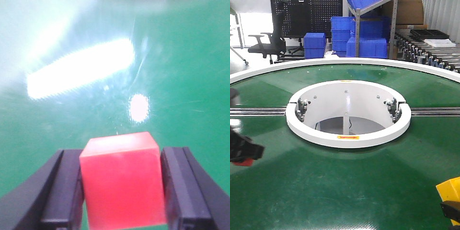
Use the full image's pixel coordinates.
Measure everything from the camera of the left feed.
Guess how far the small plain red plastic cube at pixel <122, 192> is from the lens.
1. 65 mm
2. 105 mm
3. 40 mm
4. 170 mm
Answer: 2.
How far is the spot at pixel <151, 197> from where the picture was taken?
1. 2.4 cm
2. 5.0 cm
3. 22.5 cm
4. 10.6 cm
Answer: 4.
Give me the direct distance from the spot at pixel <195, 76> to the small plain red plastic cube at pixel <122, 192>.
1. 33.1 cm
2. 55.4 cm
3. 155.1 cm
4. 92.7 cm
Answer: 1.
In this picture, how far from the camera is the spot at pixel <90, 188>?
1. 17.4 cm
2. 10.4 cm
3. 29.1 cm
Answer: 2.
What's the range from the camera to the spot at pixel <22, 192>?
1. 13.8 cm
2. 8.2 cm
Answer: 2.
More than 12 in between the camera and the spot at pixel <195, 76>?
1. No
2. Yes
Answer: 2.
